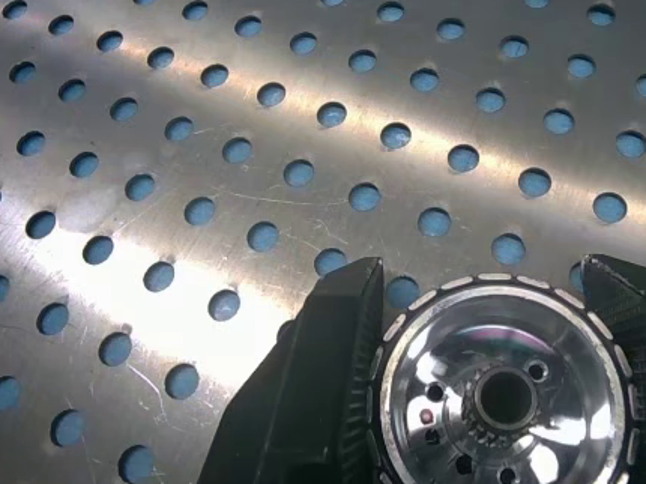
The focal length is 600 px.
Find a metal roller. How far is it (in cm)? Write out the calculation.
Pixel: (502, 415)
Opposite edges: (374, 416), (631, 416)
Span in the image = 631 - 374 = 257 px
True span ≈ 3.5 cm
Depth = focal length · true span / span in the image = 600 · 3.5 / 257 = 8.2 cm
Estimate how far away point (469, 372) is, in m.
0.09
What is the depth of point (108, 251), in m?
0.12
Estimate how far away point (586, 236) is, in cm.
12.0
